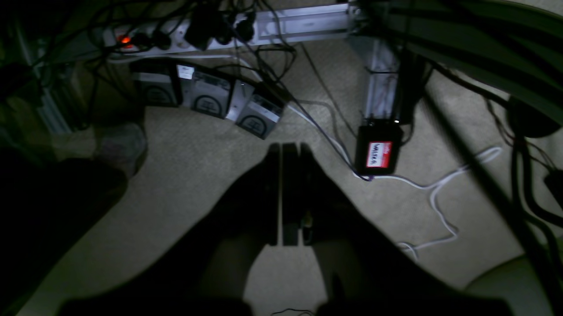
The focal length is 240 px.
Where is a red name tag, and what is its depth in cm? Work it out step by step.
Position in the image: (379, 151)
Opposite edges: (367, 153), (390, 156)
Size in pixels = √((390 - 367)² + (156 - 153)²) = 23 px
True size ≈ 5.8 cm
Distance from the camera = focal length × true size / size in pixels = 240 × 5.8 / 23 = 60.5 cm
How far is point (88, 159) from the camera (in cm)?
62.2
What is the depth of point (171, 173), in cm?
74.5
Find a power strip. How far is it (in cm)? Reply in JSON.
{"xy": [176, 32], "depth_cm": 44.4}
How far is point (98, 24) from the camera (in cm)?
46.8
